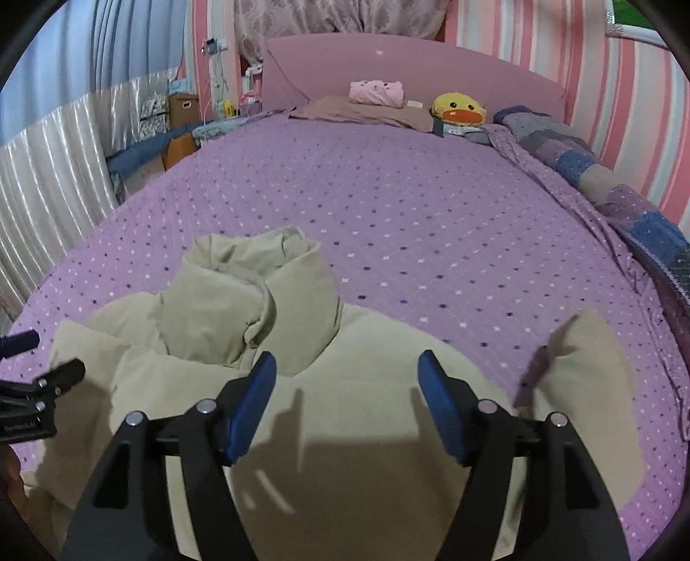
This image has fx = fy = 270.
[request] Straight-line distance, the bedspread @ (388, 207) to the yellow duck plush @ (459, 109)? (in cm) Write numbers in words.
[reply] One hundred ten centimetres.
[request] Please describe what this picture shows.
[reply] A beige garment lies on a bed with a purple dotted cover, with black and blue gripper fingers in front of it and striped wallpaper and curtains in the background.
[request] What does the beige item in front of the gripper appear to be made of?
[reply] It appears to be made of fabric.
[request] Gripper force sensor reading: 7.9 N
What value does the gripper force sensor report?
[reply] 7.9 N
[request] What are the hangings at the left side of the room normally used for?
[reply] Curtains are normally used to cover a window and block light.
